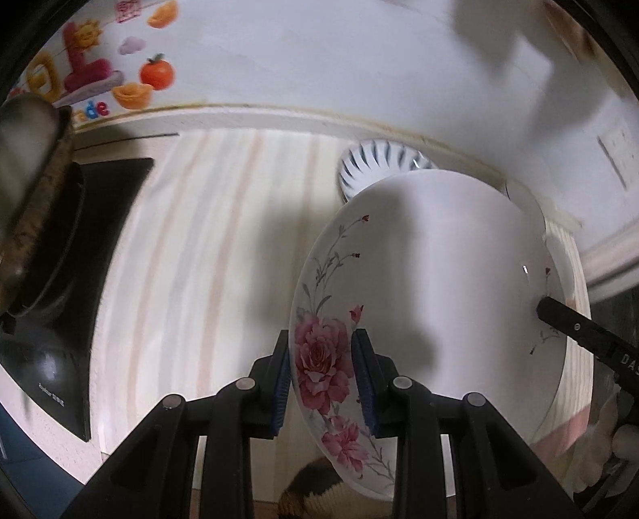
Where along the depth axis is the surface at (223, 233), counting from the camera?
(A) 28.8 cm
(B) 59.6 cm
(C) 13.9 cm
Answer:
A
Where along the depth axis is the surface at (351, 306), counting from the camera?
(A) 14.1 cm
(B) 103.1 cm
(C) 27.3 cm
(D) 53.1 cm
Answer:
A
Where along the depth axis is the surface at (258, 302), counting from the camera?
(A) 26.4 cm
(B) 17.1 cm
(C) 11.1 cm
Answer:
A
Where along the depth axis is the surface at (273, 467), counting from the camera?
(A) 19.6 cm
(B) 32.5 cm
Answer:
A
Where along the depth axis is the surface at (227, 73), counting from the camera?
(A) 13.4 cm
(B) 113.8 cm
(C) 27.4 cm
(D) 55.8 cm
Answer:
C
Where along the depth axis is the surface at (276, 165), counting from the camera?
(A) 48.3 cm
(B) 34.0 cm
(C) 68.6 cm
Answer:
B
From the surface at (276, 165), how far is the surface at (417, 144)?
(A) 14.5 cm
(B) 41.3 cm
(C) 69.7 cm
(D) 24.5 cm
Answer:
D
